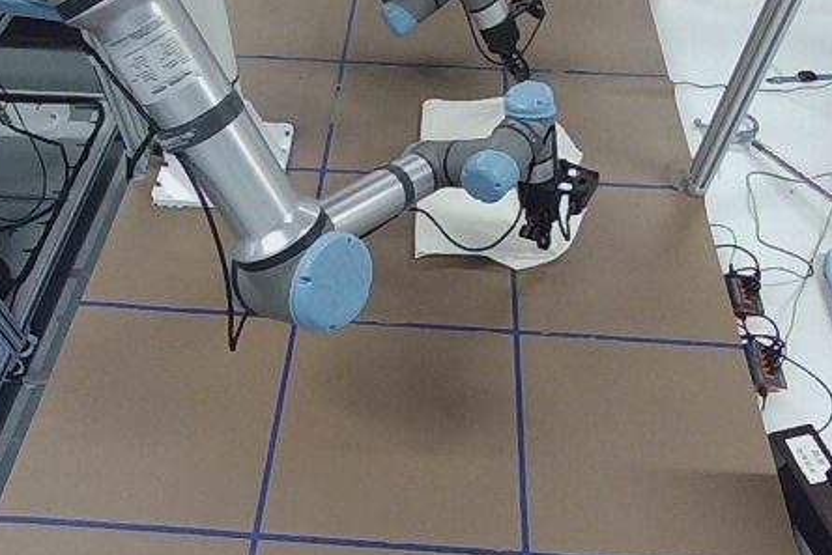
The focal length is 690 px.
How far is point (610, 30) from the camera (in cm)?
178.9
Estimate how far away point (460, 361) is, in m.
1.205
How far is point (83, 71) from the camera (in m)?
1.258
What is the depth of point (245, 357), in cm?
120.6
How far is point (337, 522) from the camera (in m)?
1.036
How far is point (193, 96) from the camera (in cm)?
65.2
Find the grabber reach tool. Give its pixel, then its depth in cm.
(748, 129), 171.3 cm
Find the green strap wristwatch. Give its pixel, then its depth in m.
(801, 75), 1.866 m
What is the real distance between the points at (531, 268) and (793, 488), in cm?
57.4
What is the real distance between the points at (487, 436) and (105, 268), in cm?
78.4
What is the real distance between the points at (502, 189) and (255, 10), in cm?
120.0
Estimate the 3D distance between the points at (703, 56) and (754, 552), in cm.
146.8
